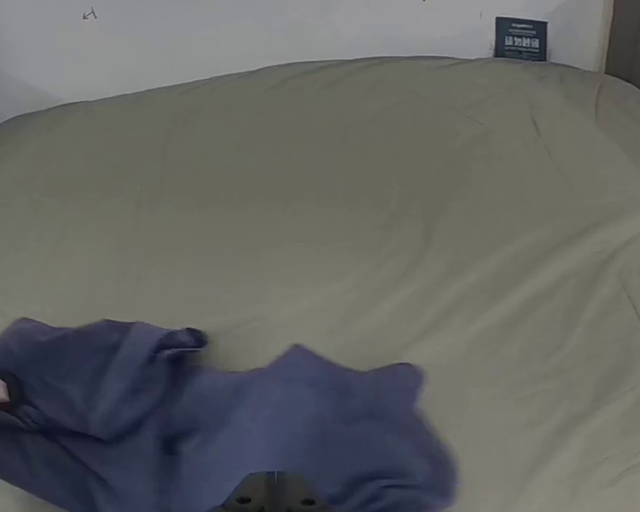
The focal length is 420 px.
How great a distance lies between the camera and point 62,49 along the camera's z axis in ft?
3.506

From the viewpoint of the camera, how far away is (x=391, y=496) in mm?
252

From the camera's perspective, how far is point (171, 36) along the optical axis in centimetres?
108.8

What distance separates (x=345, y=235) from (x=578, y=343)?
11.04 inches

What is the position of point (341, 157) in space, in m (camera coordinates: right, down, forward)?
(0.035, -0.152, 0.634)

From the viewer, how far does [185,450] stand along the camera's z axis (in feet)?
0.947

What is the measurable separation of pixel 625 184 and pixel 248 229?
1.885ft

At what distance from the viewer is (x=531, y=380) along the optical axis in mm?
331

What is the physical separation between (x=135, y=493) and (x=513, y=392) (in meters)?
0.321

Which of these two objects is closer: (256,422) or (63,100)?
(256,422)

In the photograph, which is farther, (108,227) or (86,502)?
(108,227)

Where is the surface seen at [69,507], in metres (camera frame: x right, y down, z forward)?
(-0.201, 0.201, 0.254)

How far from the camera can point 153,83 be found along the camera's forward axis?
117.8 centimetres

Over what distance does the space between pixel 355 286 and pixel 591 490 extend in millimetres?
294

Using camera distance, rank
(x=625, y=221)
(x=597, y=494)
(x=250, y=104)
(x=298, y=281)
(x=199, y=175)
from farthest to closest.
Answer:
1. (x=250, y=104)
2. (x=199, y=175)
3. (x=625, y=221)
4. (x=298, y=281)
5. (x=597, y=494)

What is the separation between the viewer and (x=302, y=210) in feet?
1.752

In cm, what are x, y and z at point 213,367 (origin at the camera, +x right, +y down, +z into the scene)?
(-9.5, 10.0, 35.8)

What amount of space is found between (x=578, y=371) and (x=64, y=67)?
4.934ft

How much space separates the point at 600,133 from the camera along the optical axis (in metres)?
0.667

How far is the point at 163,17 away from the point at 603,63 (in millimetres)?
1347

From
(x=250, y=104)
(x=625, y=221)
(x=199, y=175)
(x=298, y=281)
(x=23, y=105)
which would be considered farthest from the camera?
(x=23, y=105)

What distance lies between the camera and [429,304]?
0.404 m

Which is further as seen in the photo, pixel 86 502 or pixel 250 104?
pixel 250 104
